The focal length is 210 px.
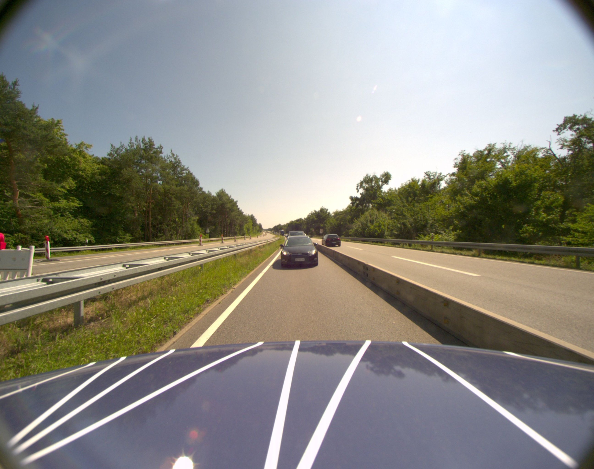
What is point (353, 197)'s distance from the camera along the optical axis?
5957 cm

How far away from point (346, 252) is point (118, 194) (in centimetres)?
2934

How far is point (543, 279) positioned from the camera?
669cm

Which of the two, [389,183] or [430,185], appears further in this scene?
[389,183]

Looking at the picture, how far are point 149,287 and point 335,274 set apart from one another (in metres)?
6.24

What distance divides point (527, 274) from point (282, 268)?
364 inches

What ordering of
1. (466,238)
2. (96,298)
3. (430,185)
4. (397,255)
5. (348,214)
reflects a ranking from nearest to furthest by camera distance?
(96,298)
(397,255)
(466,238)
(430,185)
(348,214)

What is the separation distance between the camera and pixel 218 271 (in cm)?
746

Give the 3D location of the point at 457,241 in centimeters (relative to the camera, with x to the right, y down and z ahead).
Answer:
(1247, 32, 1628)

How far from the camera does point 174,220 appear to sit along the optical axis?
4371 cm

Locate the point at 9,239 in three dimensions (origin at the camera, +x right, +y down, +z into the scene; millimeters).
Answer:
(-23957, 233, 17299)

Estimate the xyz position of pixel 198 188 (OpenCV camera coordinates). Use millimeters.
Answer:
(-19428, -9321, 40611)

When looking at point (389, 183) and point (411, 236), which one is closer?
point (411, 236)

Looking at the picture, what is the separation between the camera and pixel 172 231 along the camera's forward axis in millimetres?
39610

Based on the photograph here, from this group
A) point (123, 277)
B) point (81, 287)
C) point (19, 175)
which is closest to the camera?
point (81, 287)

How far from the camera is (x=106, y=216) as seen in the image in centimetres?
2804

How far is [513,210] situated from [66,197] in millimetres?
42729

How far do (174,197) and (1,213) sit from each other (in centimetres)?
1971

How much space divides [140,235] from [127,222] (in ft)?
8.21

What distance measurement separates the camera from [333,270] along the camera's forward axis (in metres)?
9.34

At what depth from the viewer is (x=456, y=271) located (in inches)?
327

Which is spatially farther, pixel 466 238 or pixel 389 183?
pixel 389 183

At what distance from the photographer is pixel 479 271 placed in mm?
8087
